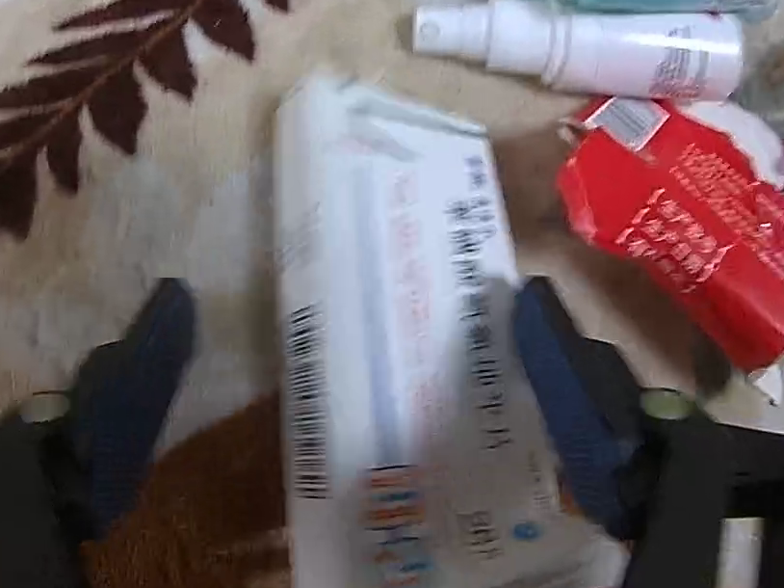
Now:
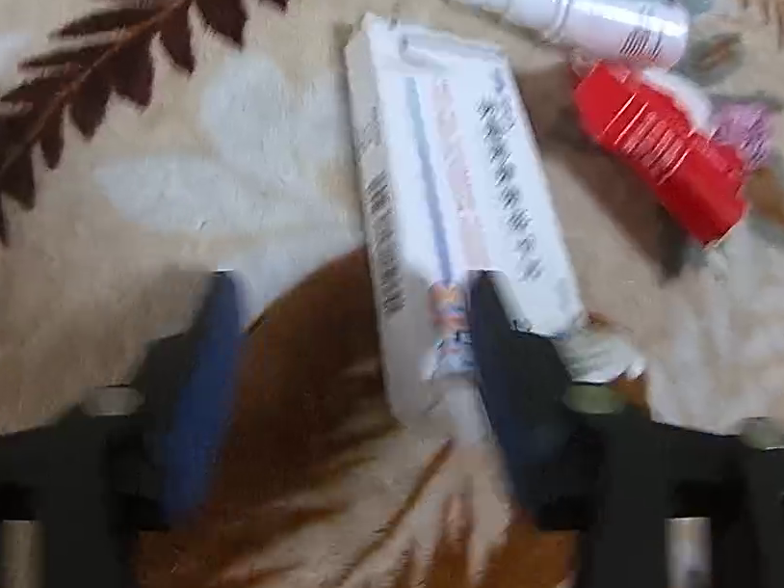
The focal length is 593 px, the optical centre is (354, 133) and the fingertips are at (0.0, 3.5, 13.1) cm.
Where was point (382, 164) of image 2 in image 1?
[307, 294]
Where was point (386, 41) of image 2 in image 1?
[328, 115]
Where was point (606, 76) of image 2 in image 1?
[607, 142]
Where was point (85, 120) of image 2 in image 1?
out of view
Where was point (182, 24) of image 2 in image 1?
[71, 133]
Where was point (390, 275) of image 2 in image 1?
[310, 447]
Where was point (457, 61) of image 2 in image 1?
[414, 135]
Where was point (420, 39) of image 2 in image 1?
[369, 108]
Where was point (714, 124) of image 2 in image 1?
out of view
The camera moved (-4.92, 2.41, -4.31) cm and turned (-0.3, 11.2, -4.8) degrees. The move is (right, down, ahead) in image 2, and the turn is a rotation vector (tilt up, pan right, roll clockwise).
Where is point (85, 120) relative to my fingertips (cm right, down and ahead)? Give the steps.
Match in image 1: out of view, so can't triangulate
Estimated depth ≈ 14.2 cm
Right of the camera ≈ -7.0 cm
Down from the camera ≈ -0.3 cm
Offset = (right, down, depth) − fingertips = (-7.0, -0.3, 14.2) − (0.0, 3.5, 13.1) = (-7.0, -3.8, 1.1) cm
Between the fingers? no
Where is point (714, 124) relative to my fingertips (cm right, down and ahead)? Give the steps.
Match in image 1: out of view, so can't triangulate
Estimated depth ≈ 21.7 cm
Right of the camera ≈ 15.2 cm
Down from the camera ≈ -0.4 cm
Offset = (right, down, depth) − fingertips = (15.2, -0.4, 21.7) − (0.0, 3.5, 13.1) = (15.2, -3.9, 8.6) cm
Between the fingers? no
